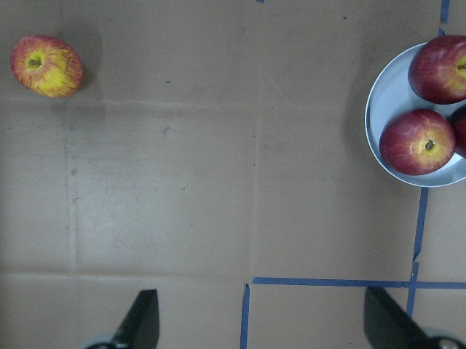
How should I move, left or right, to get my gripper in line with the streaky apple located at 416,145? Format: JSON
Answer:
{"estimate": "right"}
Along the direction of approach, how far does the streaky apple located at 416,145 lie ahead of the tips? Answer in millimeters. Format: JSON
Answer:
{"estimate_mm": 231}
